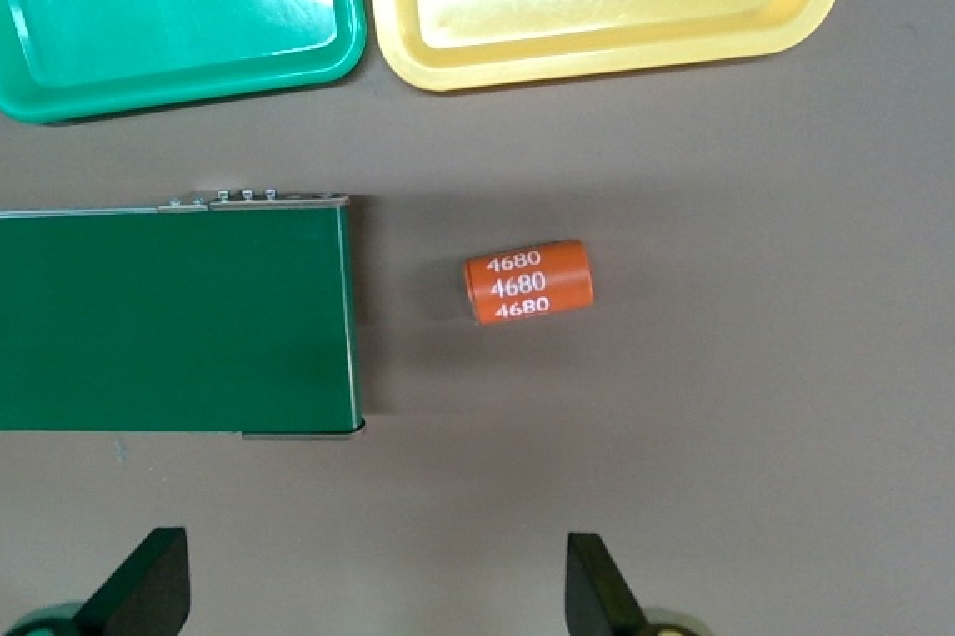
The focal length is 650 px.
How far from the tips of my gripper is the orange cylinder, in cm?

Close to 27.9 cm.

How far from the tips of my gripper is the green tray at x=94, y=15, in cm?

Close to 41.2 cm.

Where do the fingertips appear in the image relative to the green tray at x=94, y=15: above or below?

In the image, the fingertips are below the green tray at x=94, y=15.

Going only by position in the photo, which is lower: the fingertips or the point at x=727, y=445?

In the photo, the fingertips appear lower than the point at x=727, y=445.

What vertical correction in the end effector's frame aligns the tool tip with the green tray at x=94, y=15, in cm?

Move 22.3 cm up.

